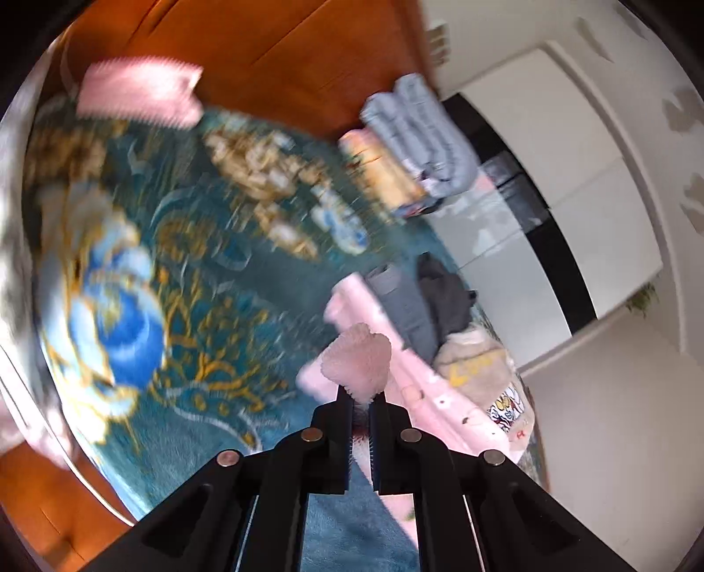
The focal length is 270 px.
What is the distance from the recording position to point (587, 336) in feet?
9.19

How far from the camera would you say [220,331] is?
0.728 ft

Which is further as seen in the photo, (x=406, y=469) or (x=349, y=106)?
(x=349, y=106)

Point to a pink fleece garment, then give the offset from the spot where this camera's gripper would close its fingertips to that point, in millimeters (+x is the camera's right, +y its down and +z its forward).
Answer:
(423, 387), offset (108, 93, 279)

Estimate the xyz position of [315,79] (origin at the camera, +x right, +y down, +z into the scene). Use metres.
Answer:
(-0.109, -0.619, 0.533)

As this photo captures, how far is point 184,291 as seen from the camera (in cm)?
20.9

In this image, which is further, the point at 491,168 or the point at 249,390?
the point at 491,168

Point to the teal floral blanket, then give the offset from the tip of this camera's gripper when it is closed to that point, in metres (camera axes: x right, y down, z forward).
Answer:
[185,273], offset (-0.161, -0.067, 0.087)

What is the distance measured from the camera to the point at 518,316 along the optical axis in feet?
6.15

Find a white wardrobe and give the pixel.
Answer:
(572, 176)

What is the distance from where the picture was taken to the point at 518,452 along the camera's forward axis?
0.57 m

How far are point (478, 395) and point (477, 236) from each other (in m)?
1.61

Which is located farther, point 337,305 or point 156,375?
point 337,305

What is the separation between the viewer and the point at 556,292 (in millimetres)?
1691

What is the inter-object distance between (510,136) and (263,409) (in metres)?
2.14

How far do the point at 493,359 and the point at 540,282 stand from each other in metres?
1.61

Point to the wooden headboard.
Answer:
(282, 57)

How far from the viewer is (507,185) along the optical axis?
1.57 meters

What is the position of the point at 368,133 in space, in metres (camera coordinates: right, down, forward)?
(0.048, -0.673, 0.888)

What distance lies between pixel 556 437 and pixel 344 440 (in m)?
3.25

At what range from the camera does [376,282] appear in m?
0.50
